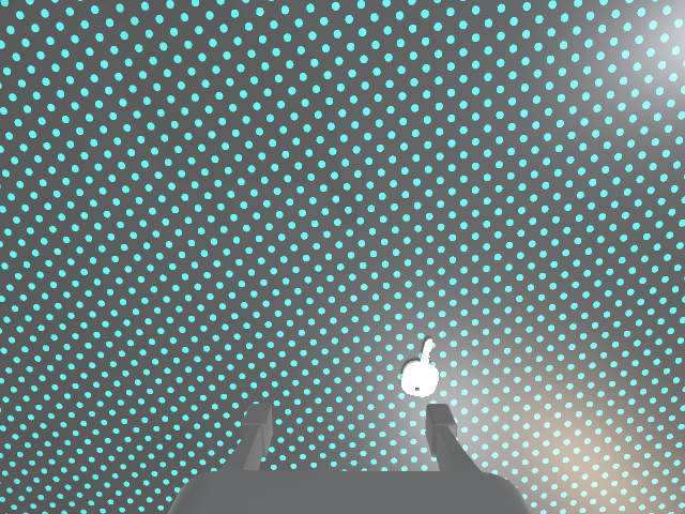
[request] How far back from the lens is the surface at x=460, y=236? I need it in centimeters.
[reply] Around 27.8 cm.
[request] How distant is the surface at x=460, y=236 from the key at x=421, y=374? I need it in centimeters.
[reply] About 11.0 cm.
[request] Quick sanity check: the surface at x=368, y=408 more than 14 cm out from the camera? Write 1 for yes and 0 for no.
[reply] 1
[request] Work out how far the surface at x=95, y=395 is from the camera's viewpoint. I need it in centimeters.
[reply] About 30.4 cm.
